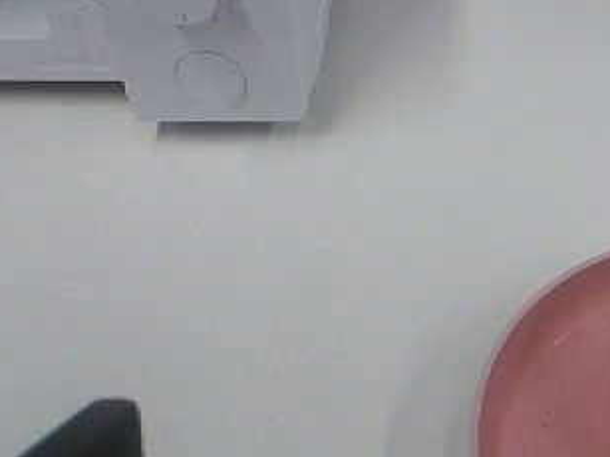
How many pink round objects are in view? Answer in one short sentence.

There is one pink round object in view.

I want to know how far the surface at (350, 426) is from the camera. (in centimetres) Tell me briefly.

40.9 centimetres, roughly.

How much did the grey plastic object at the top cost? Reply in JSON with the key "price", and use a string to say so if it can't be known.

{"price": "can't tell from the photo"}

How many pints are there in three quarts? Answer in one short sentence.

There are six pints in three quarts.

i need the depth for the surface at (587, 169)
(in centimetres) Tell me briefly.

49.8 centimetres.

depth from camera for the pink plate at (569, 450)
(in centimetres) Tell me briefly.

Depth: 37.8 centimetres.

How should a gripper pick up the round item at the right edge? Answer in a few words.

Grip it gently by the rim.

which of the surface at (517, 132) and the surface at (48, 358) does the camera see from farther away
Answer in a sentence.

The surface at (517, 132) is the farther one.

